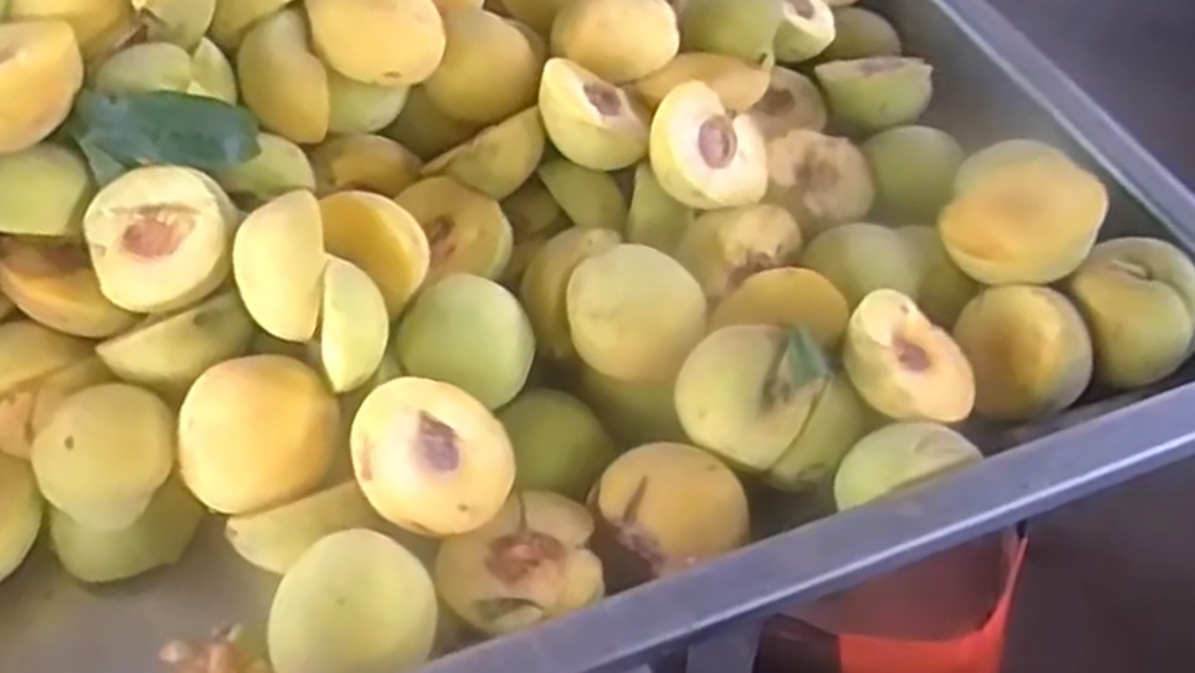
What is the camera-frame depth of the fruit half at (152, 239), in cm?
42.3
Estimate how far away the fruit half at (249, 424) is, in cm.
41.1
